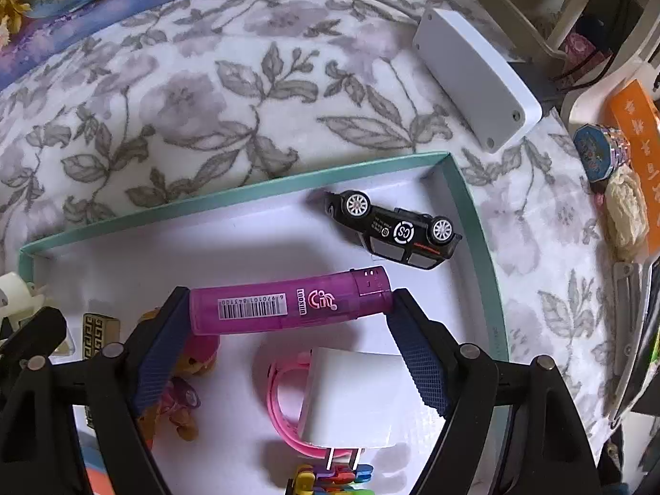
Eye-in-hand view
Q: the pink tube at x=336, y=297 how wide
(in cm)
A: 1.8 cm
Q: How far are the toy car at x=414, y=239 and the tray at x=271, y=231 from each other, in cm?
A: 7.8 cm
